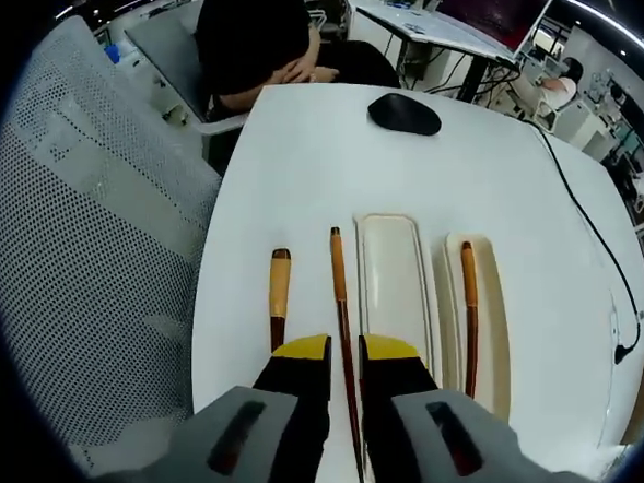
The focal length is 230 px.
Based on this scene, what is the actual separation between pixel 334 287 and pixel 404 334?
66 millimetres

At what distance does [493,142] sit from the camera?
26.9cm

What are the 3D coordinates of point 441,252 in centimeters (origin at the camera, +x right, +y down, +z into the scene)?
(10.6, 1.1, 18.8)

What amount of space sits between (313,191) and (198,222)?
119 millimetres

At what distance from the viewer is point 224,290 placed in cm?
17.6

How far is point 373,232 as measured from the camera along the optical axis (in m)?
0.198

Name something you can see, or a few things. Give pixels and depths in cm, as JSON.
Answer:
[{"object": "matching cream tray", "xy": [491, 327], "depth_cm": 14.8}, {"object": "white table", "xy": [307, 163], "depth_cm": 23.6}]

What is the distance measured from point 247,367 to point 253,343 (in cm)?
2.0

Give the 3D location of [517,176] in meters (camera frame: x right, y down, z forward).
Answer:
(0.283, -0.093, 0.237)

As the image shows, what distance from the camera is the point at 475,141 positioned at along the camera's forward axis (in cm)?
26.5

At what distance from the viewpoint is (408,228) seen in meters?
0.198

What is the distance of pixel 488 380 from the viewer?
0.418 ft

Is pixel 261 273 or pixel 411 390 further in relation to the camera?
pixel 261 273

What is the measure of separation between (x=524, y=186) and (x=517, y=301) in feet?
0.597

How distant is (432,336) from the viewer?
156 millimetres

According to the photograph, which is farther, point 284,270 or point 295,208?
point 295,208

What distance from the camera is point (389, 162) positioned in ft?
0.779

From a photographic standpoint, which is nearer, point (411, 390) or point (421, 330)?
point (411, 390)
